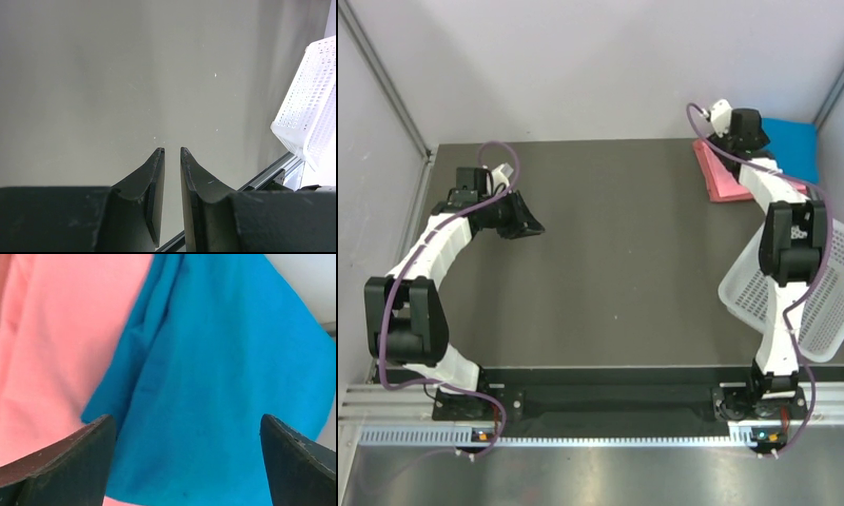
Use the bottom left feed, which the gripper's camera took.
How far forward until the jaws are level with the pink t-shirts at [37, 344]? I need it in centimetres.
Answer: 4.2 cm
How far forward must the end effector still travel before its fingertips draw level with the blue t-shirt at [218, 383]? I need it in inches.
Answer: 2.1 in
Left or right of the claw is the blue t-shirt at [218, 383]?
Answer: Right
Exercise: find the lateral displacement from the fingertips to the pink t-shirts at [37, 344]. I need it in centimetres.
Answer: Left by 8.2 cm
